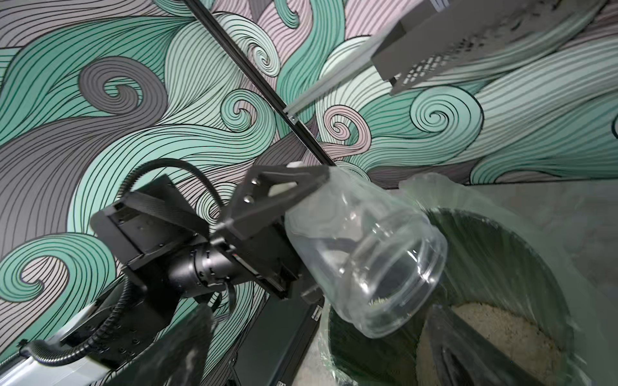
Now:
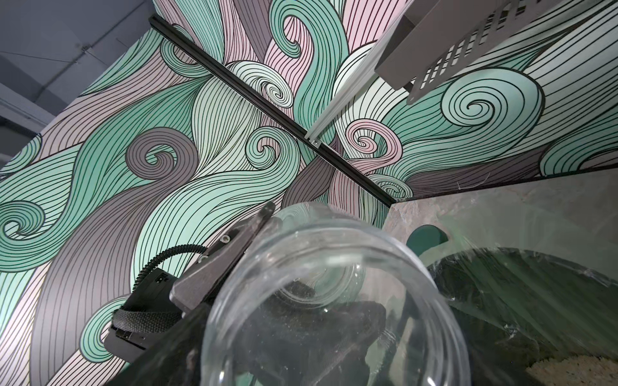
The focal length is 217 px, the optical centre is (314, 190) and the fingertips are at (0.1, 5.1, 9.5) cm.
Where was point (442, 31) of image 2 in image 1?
[428, 42]
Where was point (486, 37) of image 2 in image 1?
[456, 58]
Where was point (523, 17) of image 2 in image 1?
[482, 50]
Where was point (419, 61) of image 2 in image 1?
[406, 62]
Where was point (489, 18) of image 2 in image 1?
[461, 44]
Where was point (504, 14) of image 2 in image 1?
[471, 44]
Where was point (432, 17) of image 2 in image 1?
[422, 29]
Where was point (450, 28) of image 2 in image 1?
[436, 40]
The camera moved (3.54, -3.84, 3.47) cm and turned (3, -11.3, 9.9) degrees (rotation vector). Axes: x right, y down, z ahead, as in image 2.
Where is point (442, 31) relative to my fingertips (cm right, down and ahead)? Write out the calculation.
Same point in image 1: (428, 42)
Lens distortion: small
Corrected for the turn = (428, 42) rotated by (-3, 11.3, -9.9) degrees = (453, 19)
Disparity in y = 19 - 31 = -12 px
Pixels from centre = 19 - 190 = -171 px
Depth = (focal length * move down - pixels from centre * move ahead) / disparity = (217 * (-3.84) - (-171) * 3.47) / (-12) = (-833.28 - (-593.37)) / (-12) = -239.91 / (-12) = 20.0 cm
Right of the camera: about 11.8 cm
Down from the camera: about -13.7 cm
Offset = (right, down, depth) - fingertips = (11.8, -13.7, 20.0) - (0.1, 5.1, 9.5) = (11.7, -18.8, 10.5) cm
Would closing now pinch that exact spot? no
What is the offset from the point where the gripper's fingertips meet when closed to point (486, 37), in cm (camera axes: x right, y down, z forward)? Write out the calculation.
Same point in image 1: (456, 58)
Lens distortion: small, but non-square pixels can throw off triangulation
Estimated depth: about 19.9 cm
Right of the camera: about 15.8 cm
Down from the camera: about -13.2 cm
Offset = (right, down, depth) - fingertips = (15.8, -13.2, 19.9) - (0.1, 5.1, 9.5) = (15.7, -18.3, 10.4) cm
Would closing now pinch that exact spot? no
